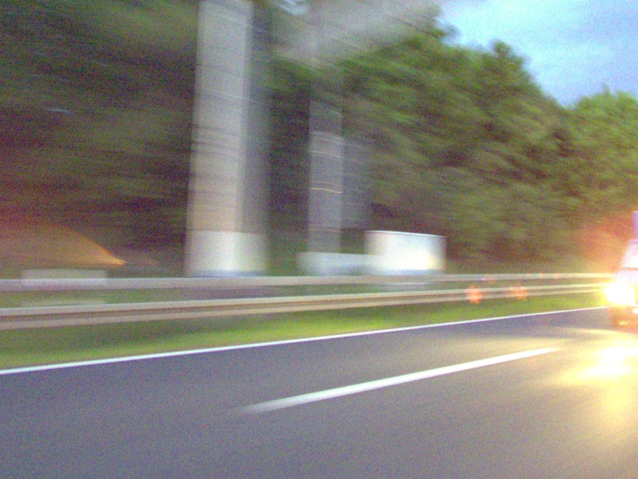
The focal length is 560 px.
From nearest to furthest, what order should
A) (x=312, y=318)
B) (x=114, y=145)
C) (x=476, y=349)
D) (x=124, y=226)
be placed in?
(x=476, y=349)
(x=312, y=318)
(x=114, y=145)
(x=124, y=226)

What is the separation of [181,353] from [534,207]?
2476 centimetres

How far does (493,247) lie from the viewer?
28.0m

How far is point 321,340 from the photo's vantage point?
10707 mm

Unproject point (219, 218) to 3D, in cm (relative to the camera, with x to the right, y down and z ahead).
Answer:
(-224, -46, 1260)

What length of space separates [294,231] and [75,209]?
8324 millimetres

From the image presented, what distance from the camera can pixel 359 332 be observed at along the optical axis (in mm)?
12145

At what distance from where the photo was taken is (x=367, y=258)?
20373 mm

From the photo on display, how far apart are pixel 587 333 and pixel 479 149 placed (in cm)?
1947

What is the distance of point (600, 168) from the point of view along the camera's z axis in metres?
34.5

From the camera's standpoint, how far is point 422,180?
28.1 meters

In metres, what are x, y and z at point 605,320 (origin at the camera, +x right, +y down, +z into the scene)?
(7.58, 2.07, 15.29)

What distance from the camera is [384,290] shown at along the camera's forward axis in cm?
1572

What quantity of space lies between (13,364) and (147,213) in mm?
8815

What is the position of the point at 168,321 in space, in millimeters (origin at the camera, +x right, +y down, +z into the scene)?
(-3013, 1572, 11084)

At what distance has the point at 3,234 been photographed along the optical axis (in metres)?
13.3

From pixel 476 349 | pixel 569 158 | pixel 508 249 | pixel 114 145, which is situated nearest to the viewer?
pixel 476 349

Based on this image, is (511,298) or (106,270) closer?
(106,270)

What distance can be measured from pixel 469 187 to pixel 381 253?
1083cm

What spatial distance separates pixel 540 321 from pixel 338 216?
20.0 feet

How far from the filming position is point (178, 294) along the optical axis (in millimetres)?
11867

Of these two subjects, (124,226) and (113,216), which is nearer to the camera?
(113,216)

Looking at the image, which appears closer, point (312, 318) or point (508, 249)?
point (312, 318)
